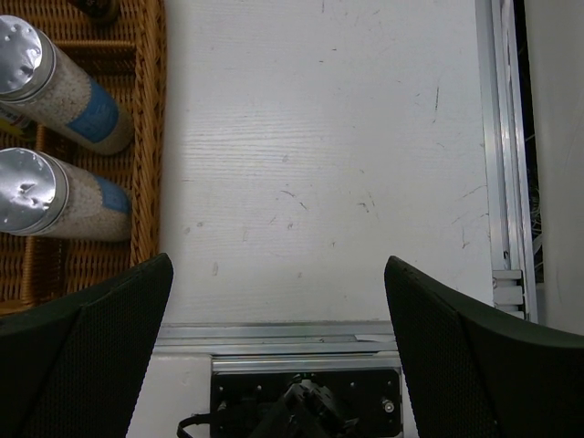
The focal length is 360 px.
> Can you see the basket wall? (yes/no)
Yes
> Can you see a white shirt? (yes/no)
No
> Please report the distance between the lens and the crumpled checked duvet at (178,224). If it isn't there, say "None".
None
